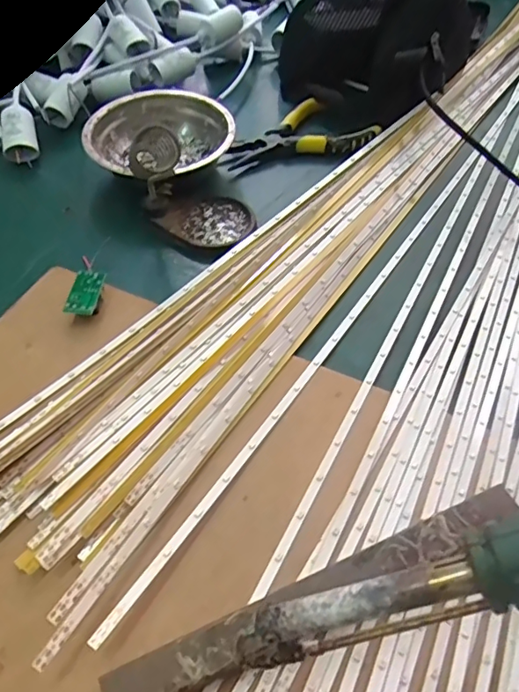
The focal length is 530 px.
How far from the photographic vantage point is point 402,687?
9.55 inches

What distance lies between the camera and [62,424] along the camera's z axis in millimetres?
315

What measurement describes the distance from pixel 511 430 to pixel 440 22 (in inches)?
14.63

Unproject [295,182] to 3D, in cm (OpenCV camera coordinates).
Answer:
(3.2, -14.5, 47.0)

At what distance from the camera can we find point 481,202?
444 millimetres

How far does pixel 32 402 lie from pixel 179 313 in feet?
0.359

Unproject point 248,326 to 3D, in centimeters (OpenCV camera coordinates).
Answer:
(-0.8, -1.4, 36.2)

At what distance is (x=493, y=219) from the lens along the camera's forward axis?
1.416ft

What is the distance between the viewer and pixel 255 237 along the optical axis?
413mm

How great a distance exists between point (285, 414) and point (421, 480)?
0.287 feet

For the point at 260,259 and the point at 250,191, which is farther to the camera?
the point at 250,191

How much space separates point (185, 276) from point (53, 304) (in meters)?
0.096

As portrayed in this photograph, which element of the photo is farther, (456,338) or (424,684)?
(456,338)

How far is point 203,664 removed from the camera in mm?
233

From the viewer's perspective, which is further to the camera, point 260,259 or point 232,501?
point 260,259

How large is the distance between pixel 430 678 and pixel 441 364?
179 mm

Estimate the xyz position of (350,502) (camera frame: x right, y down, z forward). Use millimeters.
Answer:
(51, 87, 294)

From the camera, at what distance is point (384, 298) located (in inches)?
15.29

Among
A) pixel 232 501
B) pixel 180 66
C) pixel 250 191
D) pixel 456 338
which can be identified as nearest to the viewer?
pixel 232 501

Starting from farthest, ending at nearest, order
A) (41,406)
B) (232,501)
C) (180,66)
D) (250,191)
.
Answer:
(180,66) > (250,191) > (41,406) > (232,501)

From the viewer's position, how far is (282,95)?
1.778 feet

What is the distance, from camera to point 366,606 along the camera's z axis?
7.47 inches

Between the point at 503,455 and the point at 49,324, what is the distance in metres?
0.304
